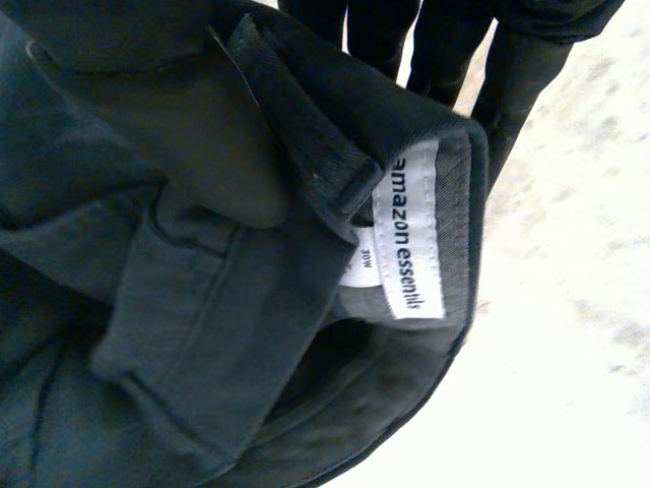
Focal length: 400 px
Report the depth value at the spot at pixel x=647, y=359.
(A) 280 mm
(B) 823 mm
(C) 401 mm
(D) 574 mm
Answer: D
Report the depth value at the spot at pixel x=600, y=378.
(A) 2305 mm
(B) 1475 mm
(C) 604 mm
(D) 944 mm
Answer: C
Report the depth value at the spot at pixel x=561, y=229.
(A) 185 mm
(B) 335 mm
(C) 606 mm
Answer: C
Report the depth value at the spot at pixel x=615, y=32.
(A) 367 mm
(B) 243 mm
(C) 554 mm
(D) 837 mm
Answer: C
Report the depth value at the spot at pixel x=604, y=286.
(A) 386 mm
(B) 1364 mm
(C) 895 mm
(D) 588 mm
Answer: D
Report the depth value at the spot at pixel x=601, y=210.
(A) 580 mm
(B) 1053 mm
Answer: A
